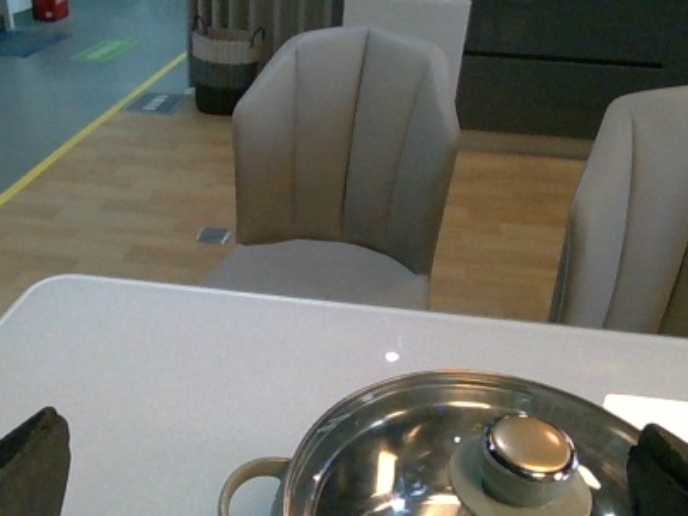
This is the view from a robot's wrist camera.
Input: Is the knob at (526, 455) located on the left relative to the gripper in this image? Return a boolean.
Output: False
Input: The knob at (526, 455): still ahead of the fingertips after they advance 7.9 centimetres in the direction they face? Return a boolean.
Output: True
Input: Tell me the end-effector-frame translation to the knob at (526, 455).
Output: 10.6 centimetres right, 15.6 centimetres down, 16.2 centimetres forward
